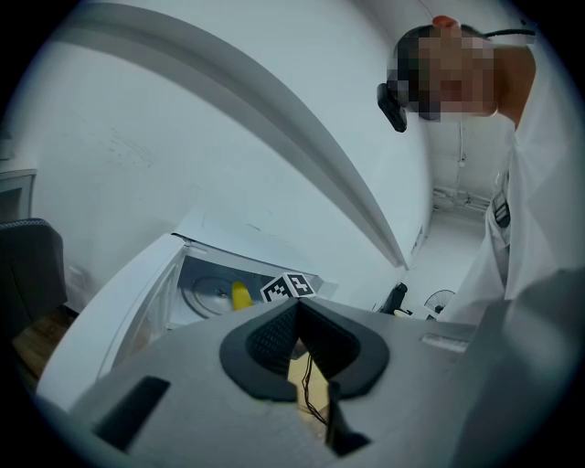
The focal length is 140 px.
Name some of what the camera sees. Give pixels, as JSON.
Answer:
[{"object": "corn", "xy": [240, 294]}]

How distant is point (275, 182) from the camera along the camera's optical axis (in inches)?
23.89

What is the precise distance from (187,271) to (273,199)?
1.488 ft

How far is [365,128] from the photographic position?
575 millimetres

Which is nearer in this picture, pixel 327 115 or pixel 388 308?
pixel 327 115

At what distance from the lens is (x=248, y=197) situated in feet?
1.85

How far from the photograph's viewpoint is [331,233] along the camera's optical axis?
924mm

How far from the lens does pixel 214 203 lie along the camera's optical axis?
499 millimetres

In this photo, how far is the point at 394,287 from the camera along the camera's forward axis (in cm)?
278.5

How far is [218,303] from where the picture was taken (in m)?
0.34

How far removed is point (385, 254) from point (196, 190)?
207.5 cm

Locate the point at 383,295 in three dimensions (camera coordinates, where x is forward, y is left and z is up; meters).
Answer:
(2.474, -1.870, -1.343)

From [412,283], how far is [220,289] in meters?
4.03

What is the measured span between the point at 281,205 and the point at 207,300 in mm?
498

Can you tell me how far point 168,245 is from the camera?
0.14 meters

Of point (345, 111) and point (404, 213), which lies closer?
point (345, 111)

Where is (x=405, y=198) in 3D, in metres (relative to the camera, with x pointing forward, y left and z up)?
(1.135, -1.096, 0.334)

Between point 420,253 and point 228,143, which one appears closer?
point 228,143
